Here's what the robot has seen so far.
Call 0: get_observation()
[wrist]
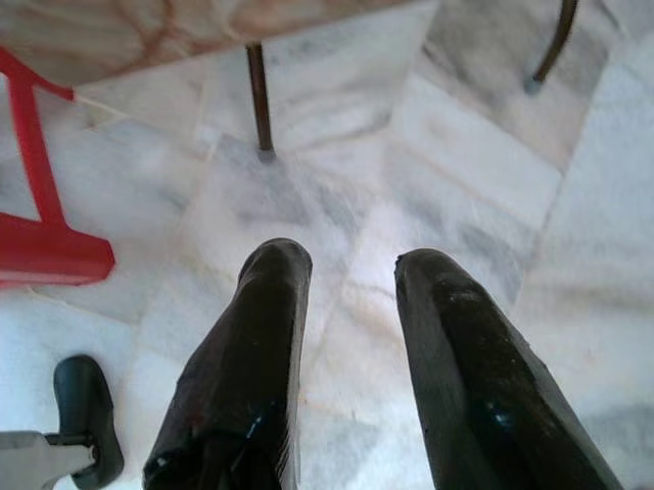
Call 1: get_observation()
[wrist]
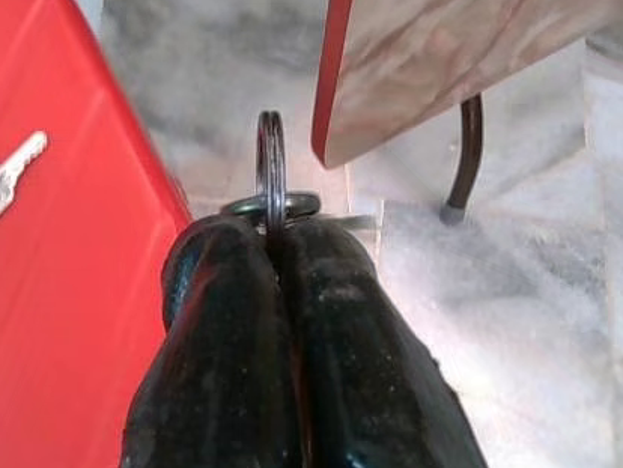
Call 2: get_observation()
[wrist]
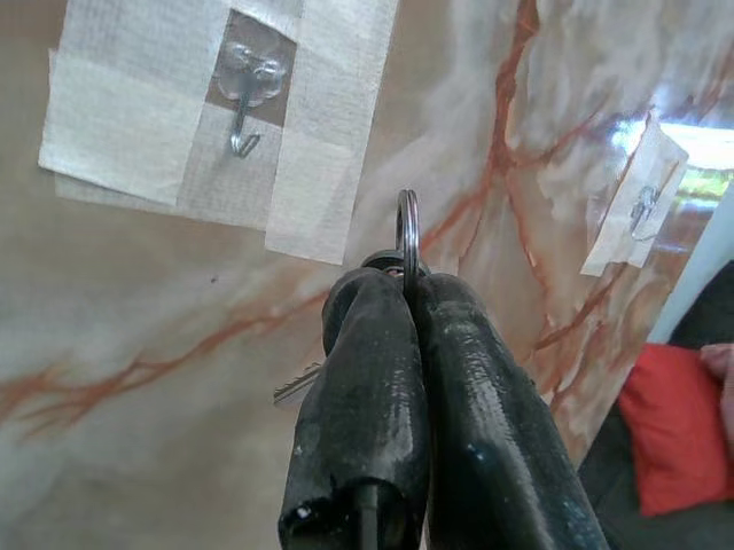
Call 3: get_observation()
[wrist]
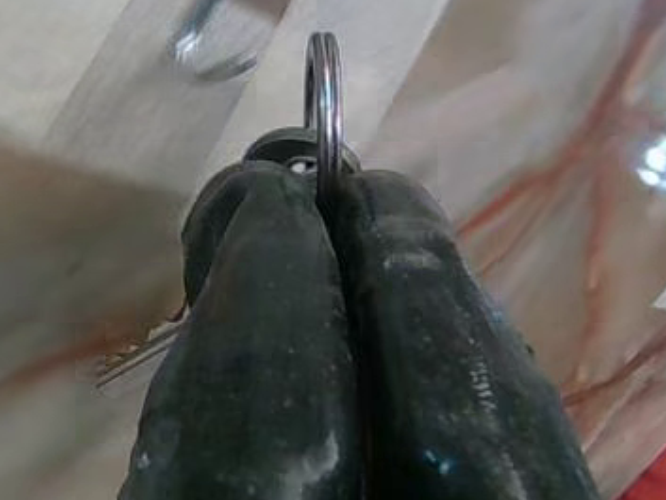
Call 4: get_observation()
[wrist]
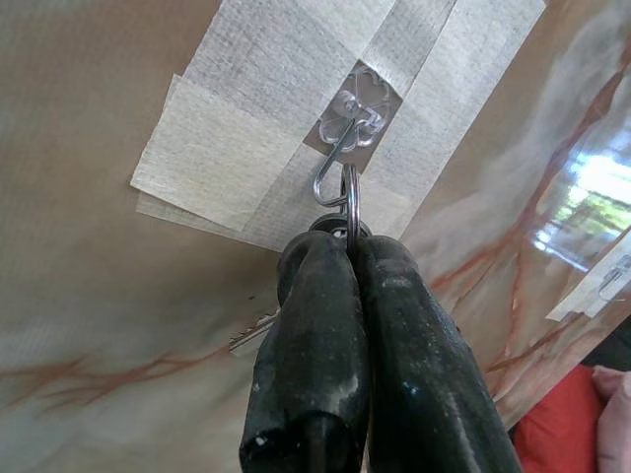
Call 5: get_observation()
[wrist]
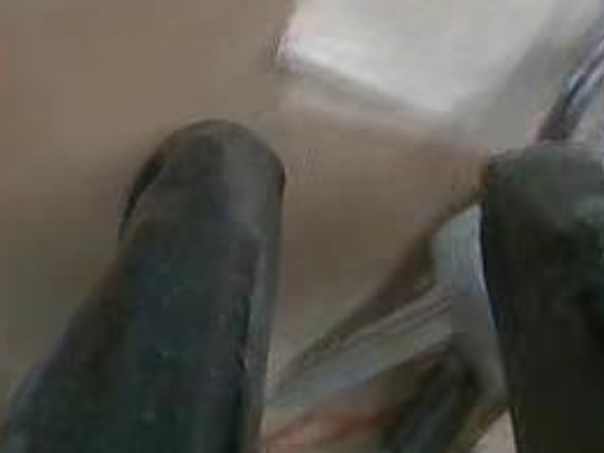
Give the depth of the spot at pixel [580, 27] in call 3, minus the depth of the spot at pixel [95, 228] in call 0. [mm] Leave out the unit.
-472
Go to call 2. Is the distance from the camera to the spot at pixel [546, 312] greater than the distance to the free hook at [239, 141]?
Yes
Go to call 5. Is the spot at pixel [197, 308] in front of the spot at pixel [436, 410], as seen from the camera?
Yes
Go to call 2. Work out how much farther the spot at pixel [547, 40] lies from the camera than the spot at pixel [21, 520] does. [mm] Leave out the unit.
53
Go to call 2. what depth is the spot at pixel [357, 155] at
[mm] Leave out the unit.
159
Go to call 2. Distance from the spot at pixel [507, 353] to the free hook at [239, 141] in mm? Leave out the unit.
99
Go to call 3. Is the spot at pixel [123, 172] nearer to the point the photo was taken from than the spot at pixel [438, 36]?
Yes
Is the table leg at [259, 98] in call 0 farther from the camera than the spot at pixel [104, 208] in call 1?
Yes
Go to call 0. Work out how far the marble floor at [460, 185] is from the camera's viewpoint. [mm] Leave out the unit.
677
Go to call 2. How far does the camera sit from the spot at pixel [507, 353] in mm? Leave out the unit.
68
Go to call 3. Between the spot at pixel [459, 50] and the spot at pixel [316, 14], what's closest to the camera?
spot at pixel [316, 14]
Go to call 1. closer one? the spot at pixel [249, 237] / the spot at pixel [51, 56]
spot at pixel [249, 237]
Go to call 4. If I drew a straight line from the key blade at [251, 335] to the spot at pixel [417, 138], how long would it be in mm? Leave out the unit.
85
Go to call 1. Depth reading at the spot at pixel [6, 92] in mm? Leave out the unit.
274
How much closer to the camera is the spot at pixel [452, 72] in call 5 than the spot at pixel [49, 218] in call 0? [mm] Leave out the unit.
427
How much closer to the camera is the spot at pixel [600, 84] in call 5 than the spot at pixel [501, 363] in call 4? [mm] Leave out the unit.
168
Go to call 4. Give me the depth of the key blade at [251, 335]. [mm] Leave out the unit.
137
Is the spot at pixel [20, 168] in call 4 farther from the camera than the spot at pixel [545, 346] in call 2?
No
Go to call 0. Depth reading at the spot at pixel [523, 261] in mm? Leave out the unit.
682
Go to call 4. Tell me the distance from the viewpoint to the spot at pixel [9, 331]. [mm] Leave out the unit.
92
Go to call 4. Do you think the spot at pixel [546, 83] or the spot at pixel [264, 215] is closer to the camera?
spot at pixel [264, 215]
